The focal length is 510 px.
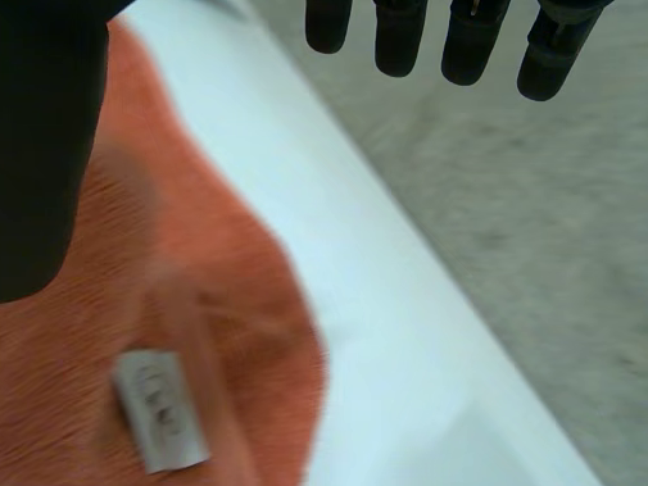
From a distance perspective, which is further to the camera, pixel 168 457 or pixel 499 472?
pixel 499 472

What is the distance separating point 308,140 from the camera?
0.599 meters

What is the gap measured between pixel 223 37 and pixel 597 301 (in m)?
0.541

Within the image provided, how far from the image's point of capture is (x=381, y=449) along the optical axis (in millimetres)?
332

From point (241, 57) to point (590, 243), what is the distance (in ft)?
1.527

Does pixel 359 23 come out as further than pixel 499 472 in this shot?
Yes

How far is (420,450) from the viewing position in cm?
36.3

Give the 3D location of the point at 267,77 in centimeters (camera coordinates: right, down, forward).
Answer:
(-7.1, -20.9, 63.8)

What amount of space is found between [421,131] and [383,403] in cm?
42.1

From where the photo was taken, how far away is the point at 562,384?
62.0 cm

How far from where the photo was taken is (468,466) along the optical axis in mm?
400

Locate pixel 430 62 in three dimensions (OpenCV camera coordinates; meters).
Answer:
(0.139, -0.236, 0.668)

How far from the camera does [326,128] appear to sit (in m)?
0.683

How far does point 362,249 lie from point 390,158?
0.774ft

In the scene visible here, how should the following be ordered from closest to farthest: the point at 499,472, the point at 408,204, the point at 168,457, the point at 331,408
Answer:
the point at 168,457, the point at 331,408, the point at 499,472, the point at 408,204

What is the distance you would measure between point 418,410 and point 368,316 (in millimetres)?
87

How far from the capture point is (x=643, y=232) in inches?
22.35

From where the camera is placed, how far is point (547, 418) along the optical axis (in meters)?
0.606

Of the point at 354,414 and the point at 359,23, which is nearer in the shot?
the point at 354,414

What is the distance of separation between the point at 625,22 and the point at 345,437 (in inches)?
21.22

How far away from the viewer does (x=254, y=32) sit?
28.45 inches

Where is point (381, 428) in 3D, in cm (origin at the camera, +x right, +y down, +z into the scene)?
(3.9, 12.8, 34.6)

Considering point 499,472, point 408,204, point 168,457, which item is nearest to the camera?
point 168,457
